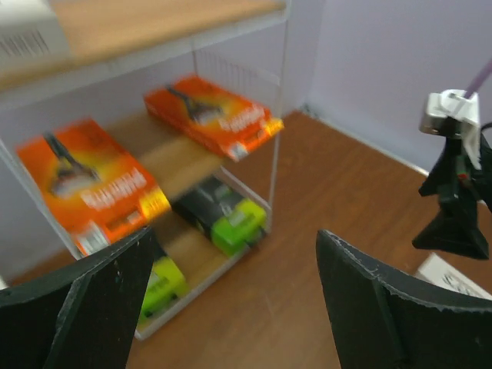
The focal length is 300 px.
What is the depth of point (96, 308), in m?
0.09
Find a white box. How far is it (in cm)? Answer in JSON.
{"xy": [33, 38], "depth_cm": 18.5}
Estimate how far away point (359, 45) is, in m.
0.77
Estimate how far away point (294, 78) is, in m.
0.85
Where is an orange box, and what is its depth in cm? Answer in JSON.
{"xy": [98, 191], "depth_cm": 32.1}
